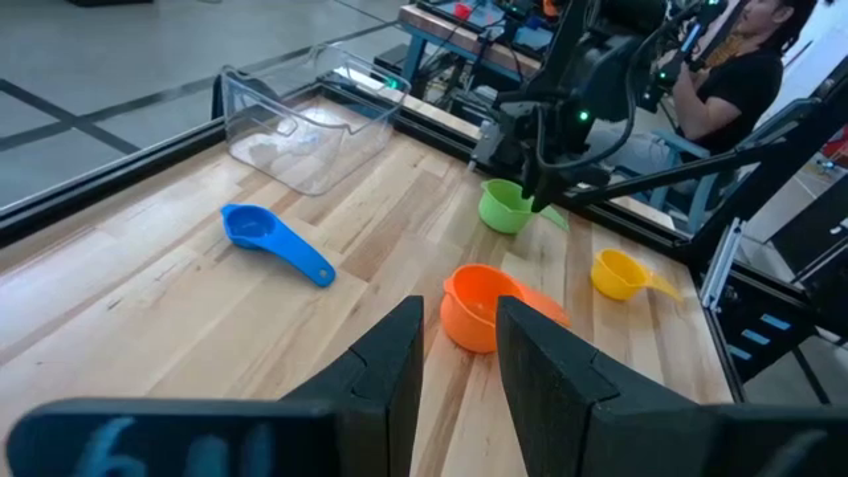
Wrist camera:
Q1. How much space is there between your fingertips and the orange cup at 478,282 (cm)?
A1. 35.3

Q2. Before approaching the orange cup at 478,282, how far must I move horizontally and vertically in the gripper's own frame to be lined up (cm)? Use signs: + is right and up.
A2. 4.4, -14.2

